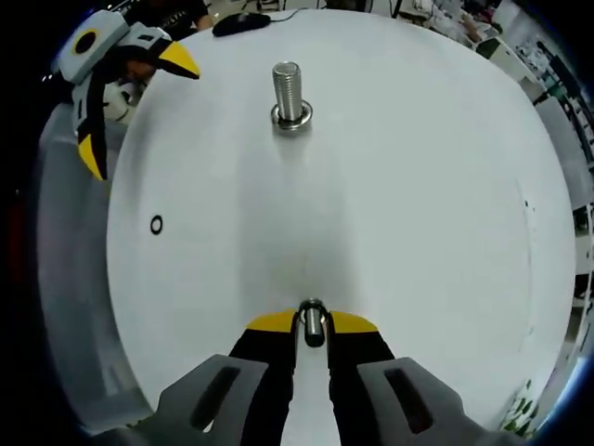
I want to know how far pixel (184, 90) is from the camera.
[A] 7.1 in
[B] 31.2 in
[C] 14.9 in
A
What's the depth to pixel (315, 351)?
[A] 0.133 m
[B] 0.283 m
A
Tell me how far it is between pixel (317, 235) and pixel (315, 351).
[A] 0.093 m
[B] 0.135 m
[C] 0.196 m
A
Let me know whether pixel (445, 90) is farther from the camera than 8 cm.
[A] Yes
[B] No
A
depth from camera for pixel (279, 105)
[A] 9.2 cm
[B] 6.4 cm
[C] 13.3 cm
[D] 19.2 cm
C
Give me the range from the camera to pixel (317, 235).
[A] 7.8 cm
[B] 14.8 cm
B
